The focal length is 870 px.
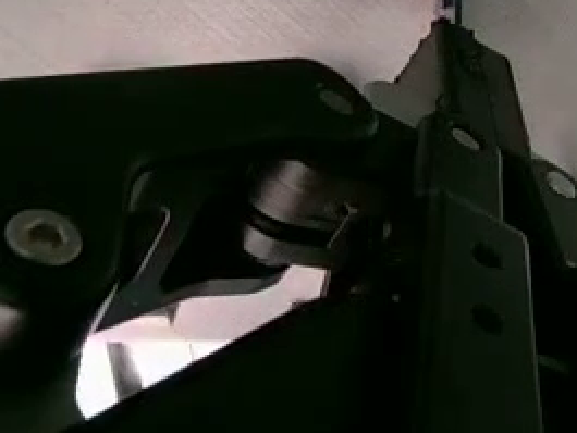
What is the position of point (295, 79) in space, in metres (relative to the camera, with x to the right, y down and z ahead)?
(0.001, -0.019, 0.117)

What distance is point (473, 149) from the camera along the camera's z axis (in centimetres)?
12.1

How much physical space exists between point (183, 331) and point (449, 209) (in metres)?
0.161

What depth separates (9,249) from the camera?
0.257ft

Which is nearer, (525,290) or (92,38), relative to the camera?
(525,290)

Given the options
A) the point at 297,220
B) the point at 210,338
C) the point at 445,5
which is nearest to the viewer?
the point at 297,220

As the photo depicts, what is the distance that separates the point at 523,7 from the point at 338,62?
42 millimetres

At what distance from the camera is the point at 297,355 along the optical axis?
3.25 inches

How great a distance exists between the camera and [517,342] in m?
0.084

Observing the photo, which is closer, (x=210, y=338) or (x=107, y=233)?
(x=107, y=233)

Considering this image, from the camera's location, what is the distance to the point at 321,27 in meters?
0.186

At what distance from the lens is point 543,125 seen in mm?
193

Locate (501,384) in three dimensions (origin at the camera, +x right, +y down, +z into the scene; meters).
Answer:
(0.019, 0.015, 0.078)

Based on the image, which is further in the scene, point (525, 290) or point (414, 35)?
point (414, 35)

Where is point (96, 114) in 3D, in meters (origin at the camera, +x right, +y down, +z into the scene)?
(-0.021, -0.011, 0.097)

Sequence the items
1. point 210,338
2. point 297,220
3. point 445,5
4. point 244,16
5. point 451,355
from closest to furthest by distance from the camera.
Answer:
point 451,355
point 297,220
point 445,5
point 244,16
point 210,338

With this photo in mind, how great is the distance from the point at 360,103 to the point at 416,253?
0.106ft

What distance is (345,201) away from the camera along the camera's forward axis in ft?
0.377

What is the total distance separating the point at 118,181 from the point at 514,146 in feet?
0.217

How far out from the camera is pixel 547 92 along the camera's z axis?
0.188 m

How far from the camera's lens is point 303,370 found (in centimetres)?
8.1

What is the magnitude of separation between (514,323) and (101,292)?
4.0 centimetres

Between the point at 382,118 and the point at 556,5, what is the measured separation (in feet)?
0.241
